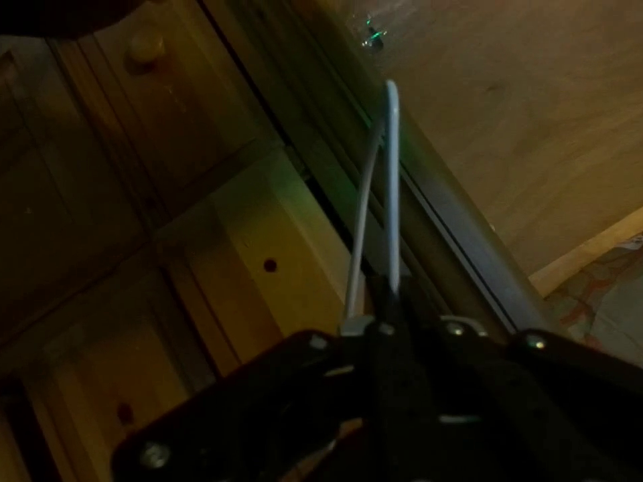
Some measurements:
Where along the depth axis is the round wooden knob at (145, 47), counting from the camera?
562 millimetres from the camera.
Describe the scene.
A dark gripper with pale, thin looped fingers reaches in from the bottom of a dimly lit, tilted view. To the left are wooden panels that look like cabinet doors or drawers, one with a round knob. To the right, past a long edge or rail, is a flat wooden surface with a bit of patterned fabric beside it.
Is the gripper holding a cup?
No, there is no cup in the gripper.
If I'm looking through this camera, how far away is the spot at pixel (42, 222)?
Estimated at 592 millimetres.
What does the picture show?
It shows a robot gripper in front of wooden cabinet-like panels and a flat wooden surface in dim light.
